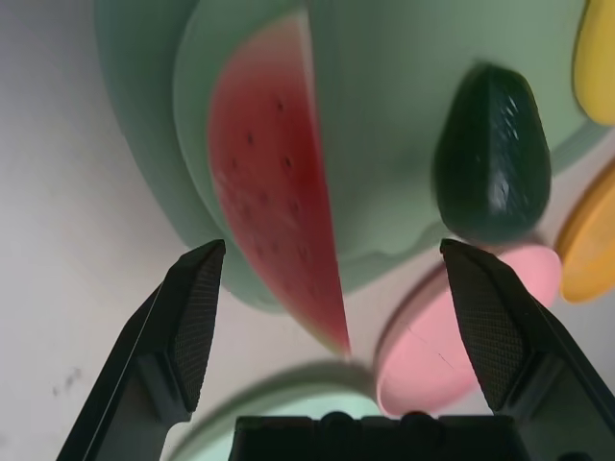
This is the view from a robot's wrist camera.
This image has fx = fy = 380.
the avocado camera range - 18.4 cm
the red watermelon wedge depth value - 13.2 cm
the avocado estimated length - 9.1 cm
